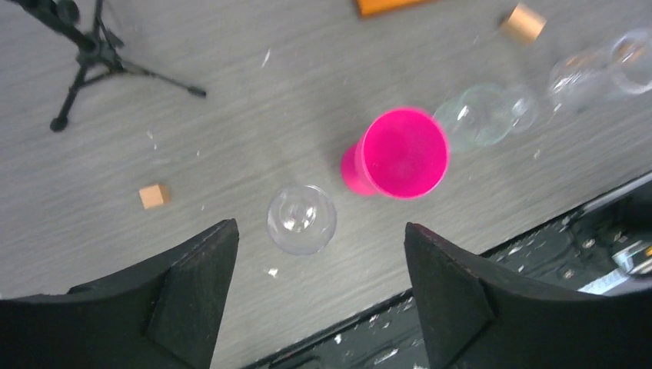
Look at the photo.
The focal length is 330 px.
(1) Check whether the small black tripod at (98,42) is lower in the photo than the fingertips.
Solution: No.
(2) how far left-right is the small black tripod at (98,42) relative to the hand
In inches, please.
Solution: Left by 9.7 inches.
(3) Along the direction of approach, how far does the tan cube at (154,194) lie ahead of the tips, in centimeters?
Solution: 17.6 centimeters.
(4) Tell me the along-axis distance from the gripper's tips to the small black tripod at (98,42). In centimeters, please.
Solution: 27.4 centimeters.
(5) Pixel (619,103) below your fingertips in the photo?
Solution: No.
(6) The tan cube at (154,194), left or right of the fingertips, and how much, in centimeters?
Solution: Left by 20.9 centimeters.
